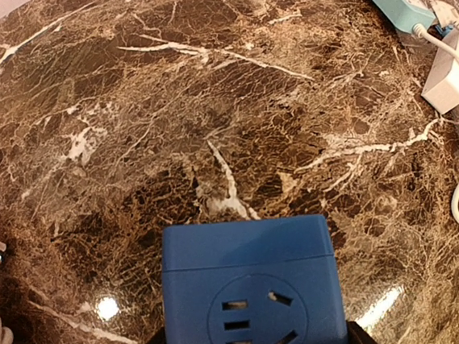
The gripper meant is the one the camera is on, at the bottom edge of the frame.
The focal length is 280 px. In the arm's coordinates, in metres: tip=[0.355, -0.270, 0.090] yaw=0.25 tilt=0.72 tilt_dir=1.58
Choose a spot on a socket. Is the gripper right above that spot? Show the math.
Socket: at (252, 302)
Going straight down, the gripper lands at: (257, 340)
Error right in the image ~ -0.005 m
Error up in the image ~ 0.017 m
Image right, in the arm's axes = (cos(yaw), sin(yaw)) = (cos(0.25), sin(0.25)) = (0.969, 0.247)
Image up, in the arm's axes = (-sin(yaw), cos(yaw)) = (-0.247, 0.969)
Move = error right * image right + error up * image up = -0.005 * (0.969, 0.247) + 0.017 * (-0.247, 0.969) = (-0.009, 0.015) m
Goal = tip + move = (0.355, -0.270) + (-0.009, 0.015) = (0.346, -0.255) m
Length of the move = sqrt((-0.009)**2 + 0.015**2) = 0.017 m
Lined up (within 0.02 m)? 0.017 < 0.02, so yes
